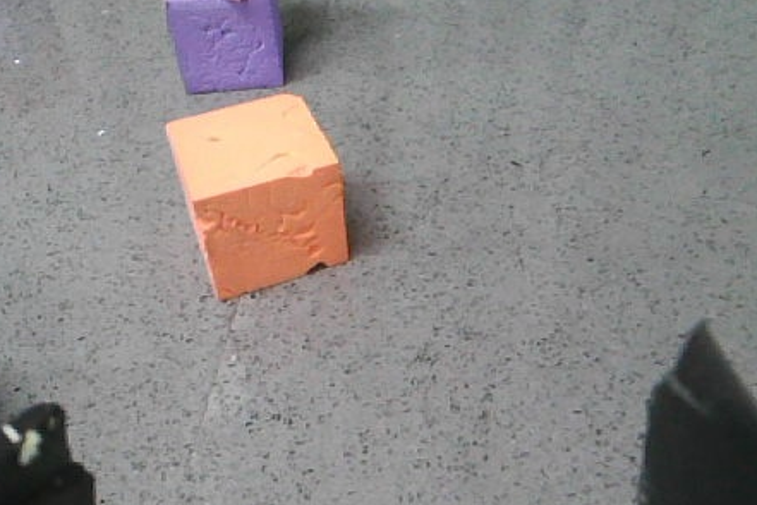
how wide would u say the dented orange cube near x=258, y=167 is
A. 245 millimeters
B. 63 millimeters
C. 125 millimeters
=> B
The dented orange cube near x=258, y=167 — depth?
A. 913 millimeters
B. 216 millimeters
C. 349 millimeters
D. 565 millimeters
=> C
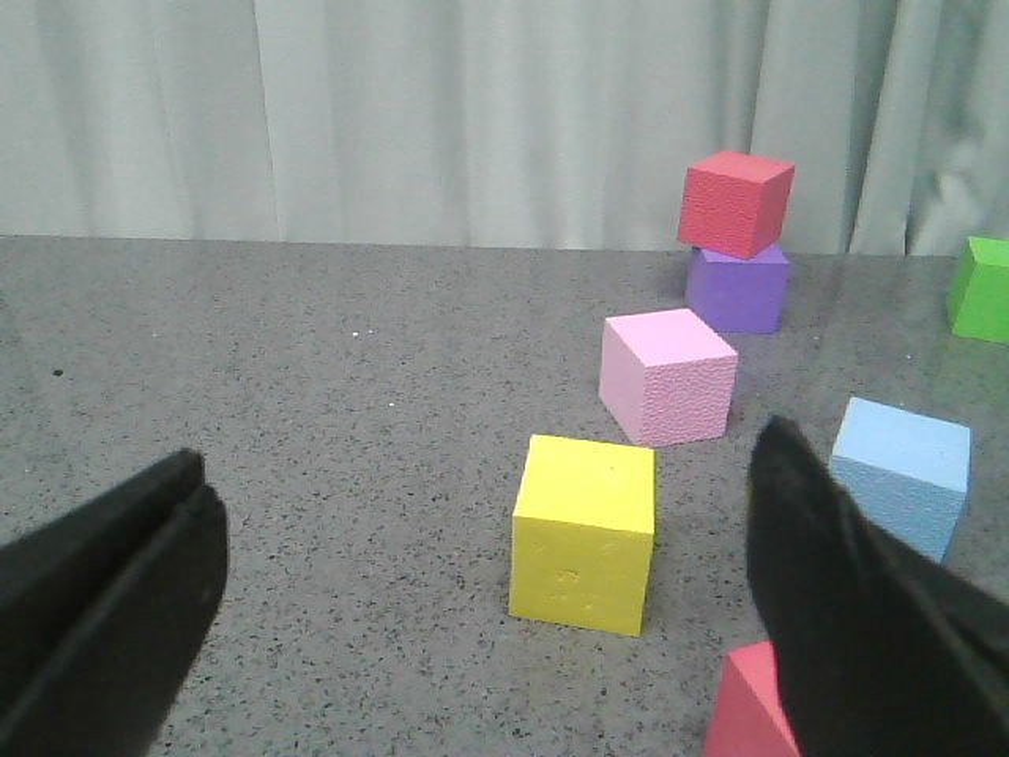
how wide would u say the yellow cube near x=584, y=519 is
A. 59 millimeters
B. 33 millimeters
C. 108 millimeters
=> A
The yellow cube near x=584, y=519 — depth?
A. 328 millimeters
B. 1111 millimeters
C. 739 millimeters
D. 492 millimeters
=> A
